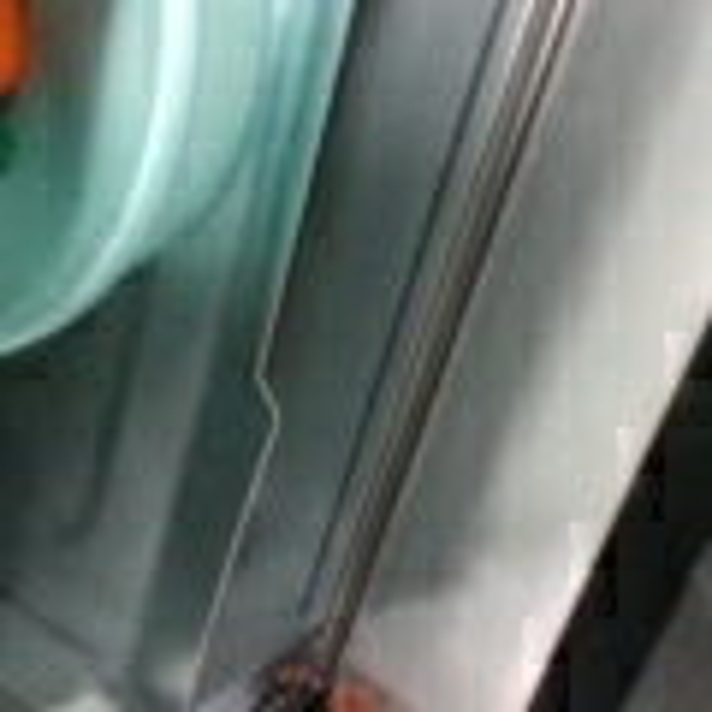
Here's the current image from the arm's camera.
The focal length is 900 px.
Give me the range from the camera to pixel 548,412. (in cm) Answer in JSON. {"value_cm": 25.9}
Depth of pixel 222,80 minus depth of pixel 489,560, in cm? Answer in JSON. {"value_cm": -12.8}
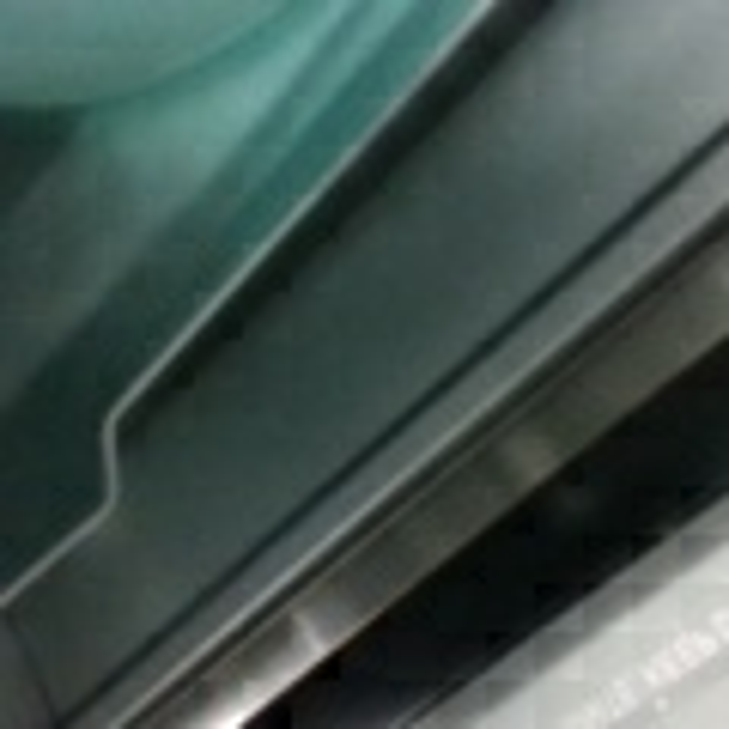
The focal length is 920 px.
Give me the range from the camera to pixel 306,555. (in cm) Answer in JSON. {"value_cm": 15.9}
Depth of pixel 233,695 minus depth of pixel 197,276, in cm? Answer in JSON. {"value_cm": 7.2}
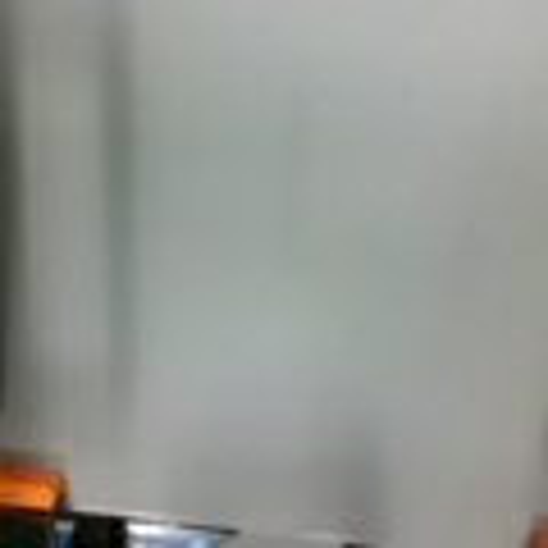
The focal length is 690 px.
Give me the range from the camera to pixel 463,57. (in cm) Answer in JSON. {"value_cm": 30.5}
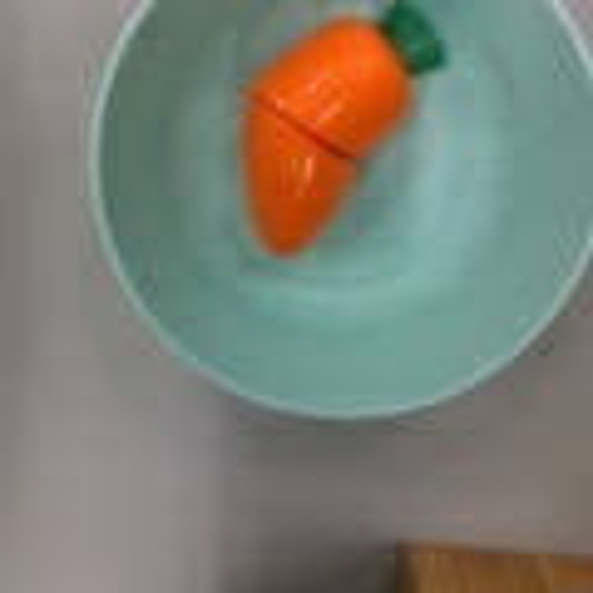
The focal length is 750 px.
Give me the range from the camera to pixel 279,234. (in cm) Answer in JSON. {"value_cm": 21.5}
